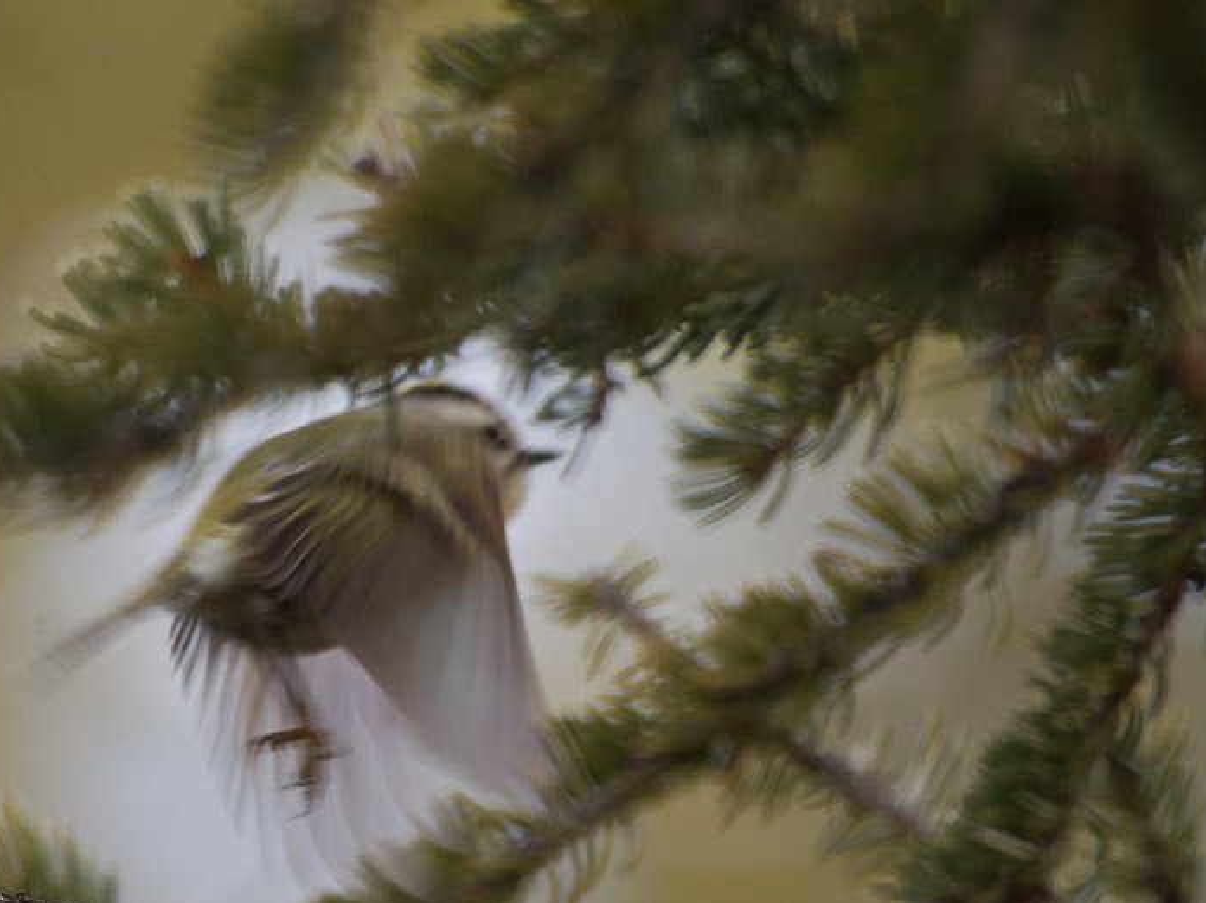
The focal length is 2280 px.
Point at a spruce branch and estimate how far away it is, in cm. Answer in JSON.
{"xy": [795, 407], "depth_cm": 28.2}
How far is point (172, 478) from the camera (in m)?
0.260
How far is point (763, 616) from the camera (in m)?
0.266
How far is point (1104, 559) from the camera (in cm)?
27.0
